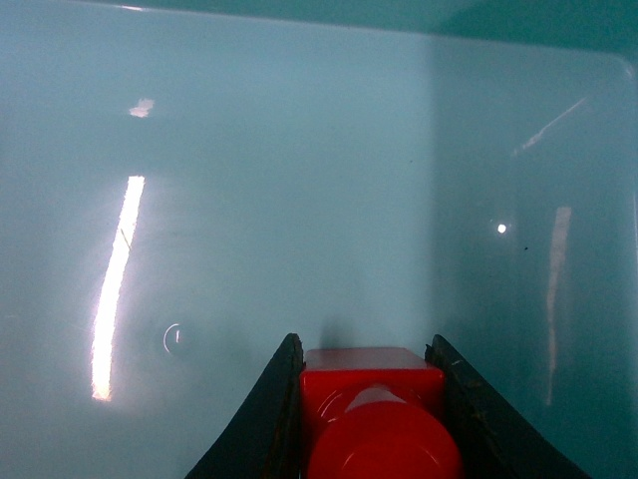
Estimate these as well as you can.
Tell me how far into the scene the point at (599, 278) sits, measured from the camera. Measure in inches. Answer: ~5 in
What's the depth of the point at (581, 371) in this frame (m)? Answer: ~0.13 m
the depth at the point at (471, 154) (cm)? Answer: ~13 cm
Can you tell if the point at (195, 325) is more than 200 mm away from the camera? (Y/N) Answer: N
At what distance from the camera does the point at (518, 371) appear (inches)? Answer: ~5 in
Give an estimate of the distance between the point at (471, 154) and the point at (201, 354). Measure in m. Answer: ~0.11 m
